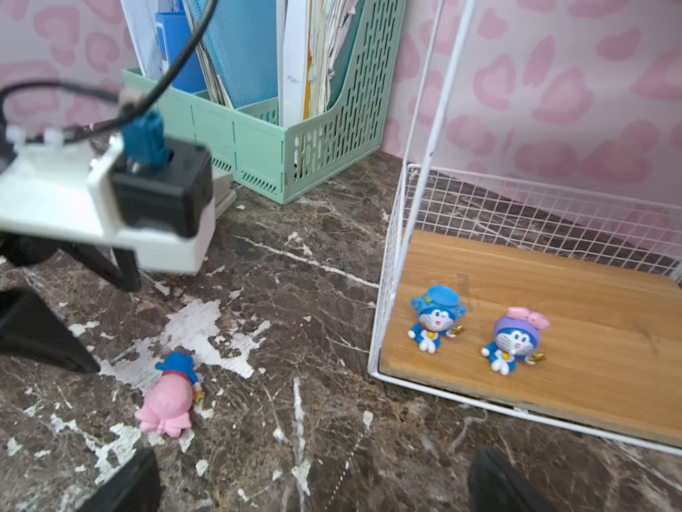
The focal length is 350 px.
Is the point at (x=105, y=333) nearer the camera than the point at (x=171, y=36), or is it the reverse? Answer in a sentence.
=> Measured from the camera, the closer of the point at (x=105, y=333) and the point at (x=171, y=36) is the point at (x=105, y=333).
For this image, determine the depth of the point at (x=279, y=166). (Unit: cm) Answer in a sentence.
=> The camera depth at the point at (x=279, y=166) is 41.8 centimetres.
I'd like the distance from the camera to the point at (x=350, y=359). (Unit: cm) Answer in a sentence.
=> In this image, the depth of the point at (x=350, y=359) is roughly 28.0 centimetres.
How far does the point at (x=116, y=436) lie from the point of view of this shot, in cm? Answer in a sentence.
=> From where the picture was taken, the point at (x=116, y=436) is about 21.0 centimetres away.
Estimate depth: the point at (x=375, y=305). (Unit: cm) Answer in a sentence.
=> The point at (x=375, y=305) sits 32.2 centimetres from the camera.
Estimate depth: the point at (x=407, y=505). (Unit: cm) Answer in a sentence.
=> From the viewpoint of this photo, the point at (x=407, y=505) is 20.7 centimetres away.
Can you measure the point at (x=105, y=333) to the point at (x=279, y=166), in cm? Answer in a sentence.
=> From the point at (x=105, y=333) to the point at (x=279, y=166) it is 24.5 centimetres.
